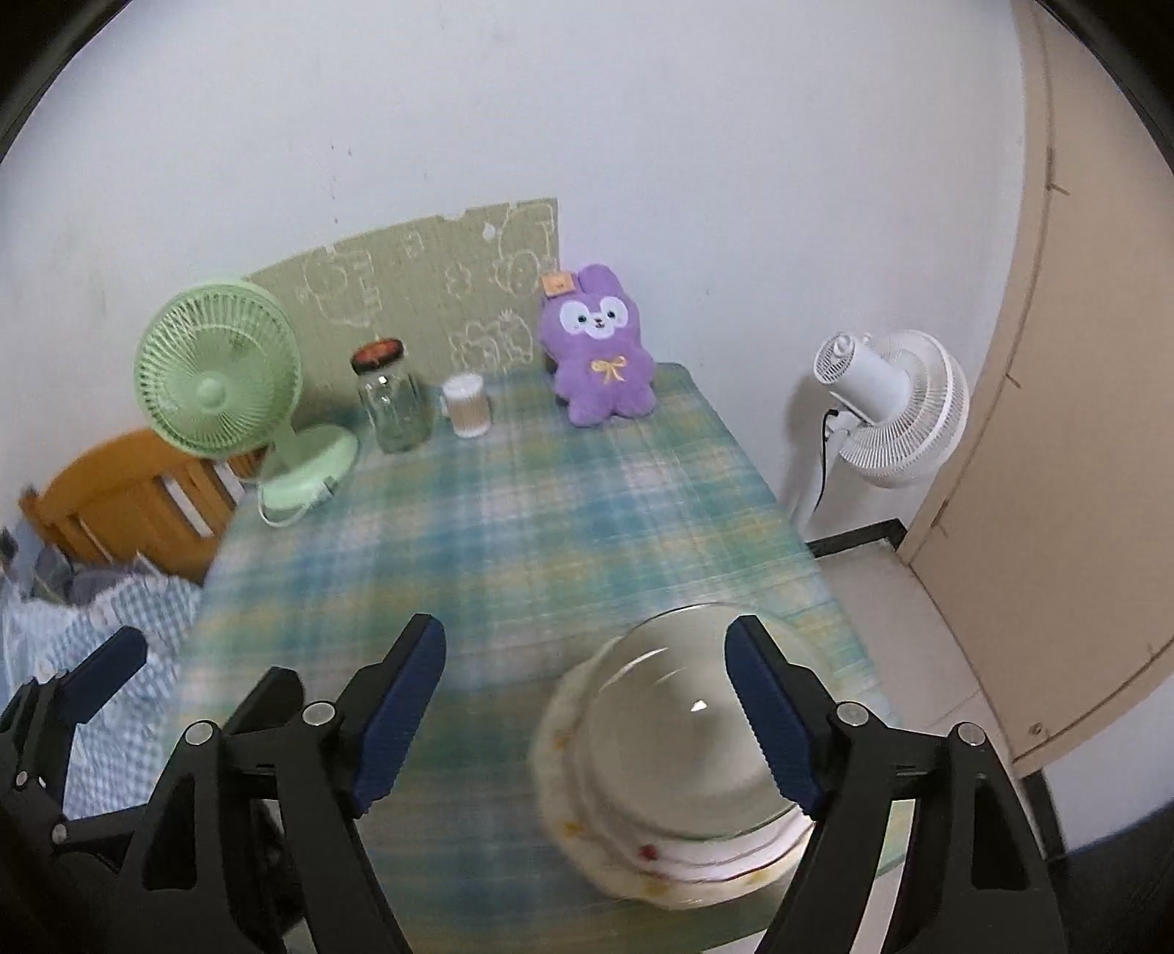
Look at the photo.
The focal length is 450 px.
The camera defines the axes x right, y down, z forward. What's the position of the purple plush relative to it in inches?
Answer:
(0.2, -8.8, 22.0)
